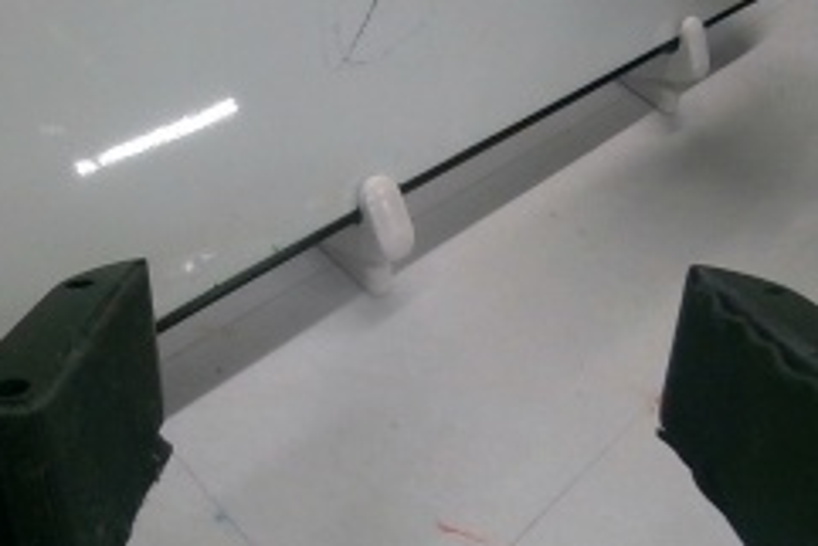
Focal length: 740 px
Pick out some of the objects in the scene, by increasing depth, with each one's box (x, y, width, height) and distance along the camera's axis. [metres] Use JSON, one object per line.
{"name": "white plastic clip", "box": [322, 176, 92, 119], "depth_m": 0.194}
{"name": "white plastic clip", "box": [625, 17, 84, 98], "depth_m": 0.296}

